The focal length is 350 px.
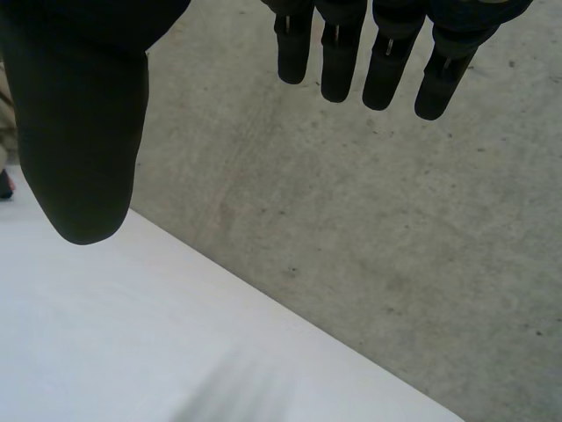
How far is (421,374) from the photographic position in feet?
2.153

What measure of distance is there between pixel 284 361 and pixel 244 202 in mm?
329

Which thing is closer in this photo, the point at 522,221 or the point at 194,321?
the point at 194,321

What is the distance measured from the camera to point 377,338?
0.674 meters

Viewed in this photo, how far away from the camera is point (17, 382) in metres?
0.292

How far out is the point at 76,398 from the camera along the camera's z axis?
0.304m

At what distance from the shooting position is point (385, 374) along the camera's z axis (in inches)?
25.62

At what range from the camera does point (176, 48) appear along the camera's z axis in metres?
0.746

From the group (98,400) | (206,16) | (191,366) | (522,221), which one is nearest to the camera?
(98,400)

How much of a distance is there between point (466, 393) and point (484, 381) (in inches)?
1.52

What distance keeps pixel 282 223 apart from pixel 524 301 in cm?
45.9

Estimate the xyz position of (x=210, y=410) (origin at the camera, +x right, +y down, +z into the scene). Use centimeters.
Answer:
(-7.2, 21.5, 36.5)

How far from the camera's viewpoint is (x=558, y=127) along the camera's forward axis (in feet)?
1.900

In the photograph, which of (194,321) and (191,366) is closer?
(191,366)

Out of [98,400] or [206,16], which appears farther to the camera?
[206,16]

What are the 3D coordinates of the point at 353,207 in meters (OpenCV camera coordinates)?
(0.146, -0.002, 0.671)

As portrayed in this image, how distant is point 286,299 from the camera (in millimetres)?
715

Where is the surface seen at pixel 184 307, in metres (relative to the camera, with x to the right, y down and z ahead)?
(-0.140, 0.149, 0.521)

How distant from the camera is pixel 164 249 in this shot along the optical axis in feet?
2.234

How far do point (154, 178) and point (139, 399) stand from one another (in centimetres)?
52.9

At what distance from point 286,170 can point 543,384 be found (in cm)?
60.1

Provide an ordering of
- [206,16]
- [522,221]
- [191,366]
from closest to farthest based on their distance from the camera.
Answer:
1. [191,366]
2. [522,221]
3. [206,16]

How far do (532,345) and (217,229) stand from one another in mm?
629
